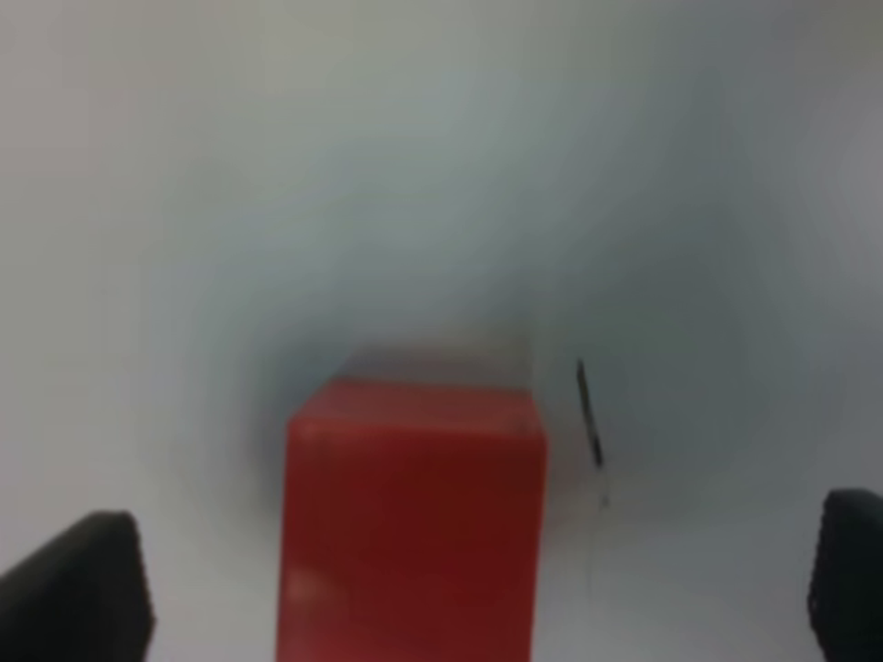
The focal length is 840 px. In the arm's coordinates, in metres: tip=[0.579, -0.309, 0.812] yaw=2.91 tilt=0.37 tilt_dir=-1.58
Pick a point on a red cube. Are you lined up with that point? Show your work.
Red cube: pixel (411, 517)
Where the gripper would land: (462, 532)
Gap right in the picture: about -0.008 m
Gap up in the picture: about 0.002 m
Picture right, in the arm's axes = (cos(yaw), sin(yaw)) = (cos(2.91), sin(2.91)) = (-0.973, 0.230)
Picture up, in the arm's axes = (-sin(yaw), cos(yaw)) = (-0.230, -0.973)
Move = gap right * picture right + gap up * picture up = -0.008 * (-0.973, 0.230) + 0.002 * (-0.230, -0.973) = (0.007, -0.004) m
Target = tip + move = (0.579, -0.309) + (0.007, -0.004) = (0.586, -0.313) m
Distance to move = sqrt(0.007^2 + (-0.004)^2) = 0.008 m
Lined up (within 0.02 m)? 0.008 < 0.02, so yes
